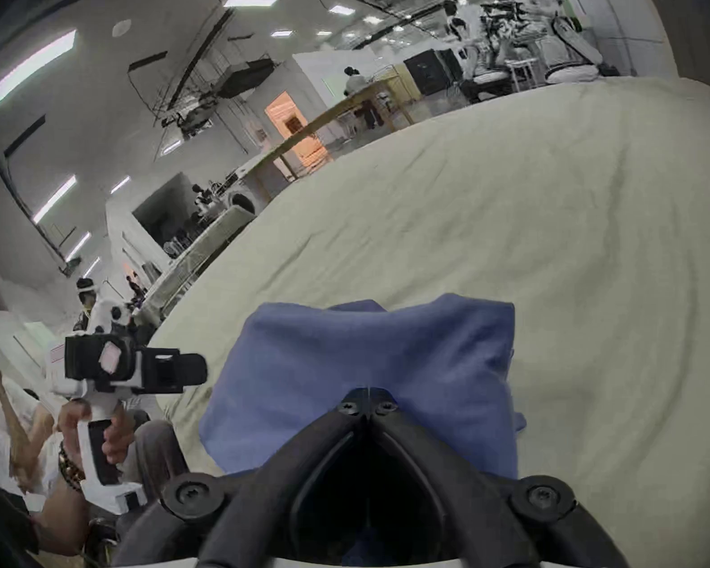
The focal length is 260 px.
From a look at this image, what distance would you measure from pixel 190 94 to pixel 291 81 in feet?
9.671

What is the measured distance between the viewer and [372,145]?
94.1 centimetres

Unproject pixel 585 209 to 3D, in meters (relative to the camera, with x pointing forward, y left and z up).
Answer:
(0.154, -0.198, 0.065)

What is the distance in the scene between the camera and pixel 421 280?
0.213 metres

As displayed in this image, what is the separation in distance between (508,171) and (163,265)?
748.4 cm

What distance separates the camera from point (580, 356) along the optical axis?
0.098 meters

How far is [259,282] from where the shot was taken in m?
0.443

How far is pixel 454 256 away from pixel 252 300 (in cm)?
31.9

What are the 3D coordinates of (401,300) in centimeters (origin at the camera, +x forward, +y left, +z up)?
(21.0, -3.9, -1.4)

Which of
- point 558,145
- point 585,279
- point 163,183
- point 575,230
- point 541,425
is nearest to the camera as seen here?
point 541,425

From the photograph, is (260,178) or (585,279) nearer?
(585,279)

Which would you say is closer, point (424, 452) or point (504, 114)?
point (424, 452)

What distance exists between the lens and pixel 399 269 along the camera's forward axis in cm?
24.2

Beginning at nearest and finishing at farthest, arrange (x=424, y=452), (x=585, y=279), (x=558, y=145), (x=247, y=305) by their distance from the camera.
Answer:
(x=424, y=452)
(x=585, y=279)
(x=558, y=145)
(x=247, y=305)

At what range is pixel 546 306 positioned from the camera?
13.0cm

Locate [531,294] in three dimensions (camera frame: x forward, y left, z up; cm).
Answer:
(14.3, -11.7, -0.7)

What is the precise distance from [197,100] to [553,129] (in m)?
8.315

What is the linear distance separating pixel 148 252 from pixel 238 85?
505.3cm

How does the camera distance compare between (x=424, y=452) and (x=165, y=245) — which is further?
(x=165, y=245)

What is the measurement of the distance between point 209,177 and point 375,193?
25.816 feet

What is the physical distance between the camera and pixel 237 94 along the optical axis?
5.390 m

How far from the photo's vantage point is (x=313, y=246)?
1.358 feet

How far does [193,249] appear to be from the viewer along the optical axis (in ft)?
5.564
